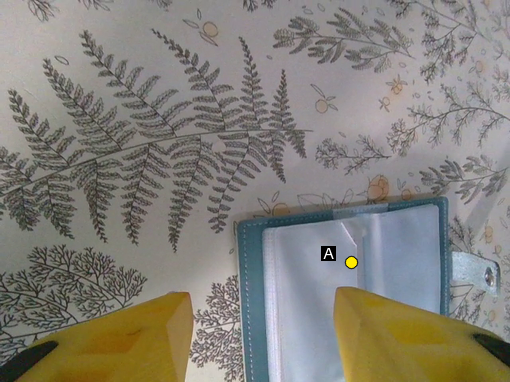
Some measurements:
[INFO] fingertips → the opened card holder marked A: 9.7 cm
